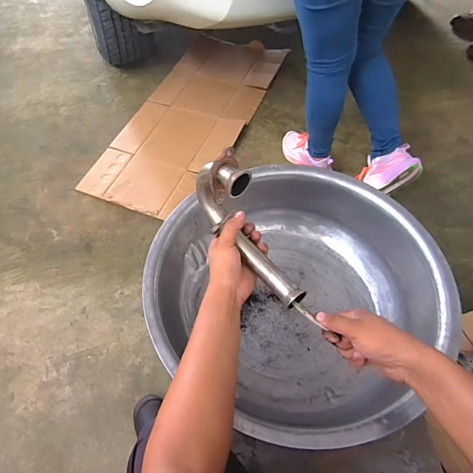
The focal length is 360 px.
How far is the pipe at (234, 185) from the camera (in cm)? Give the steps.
Edges: (225, 152), (306, 315)
True span ≈ 27.4 cm
Span in pixels = √((306 - 225)² + (315 - 152)²) = 182 px
Distance = focal length · true span / span in pixels = 360 · 27.4 / 182 = 54.2 cm
